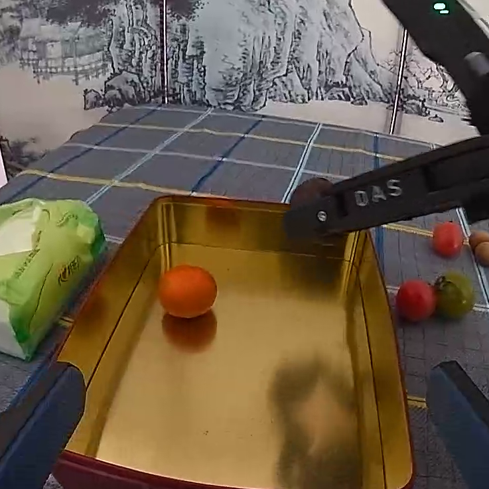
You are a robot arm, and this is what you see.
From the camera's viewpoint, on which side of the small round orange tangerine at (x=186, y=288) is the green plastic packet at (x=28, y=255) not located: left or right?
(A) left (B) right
(B)
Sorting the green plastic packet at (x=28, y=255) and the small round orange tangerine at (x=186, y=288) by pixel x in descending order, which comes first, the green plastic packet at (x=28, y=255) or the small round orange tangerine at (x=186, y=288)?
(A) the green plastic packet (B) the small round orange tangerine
(B)
